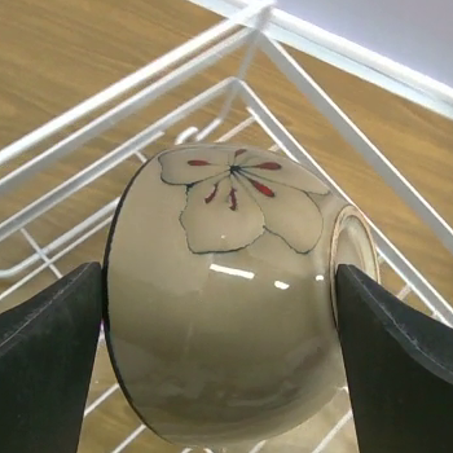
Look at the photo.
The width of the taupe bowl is 7 cm.
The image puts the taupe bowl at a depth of 14 cm.
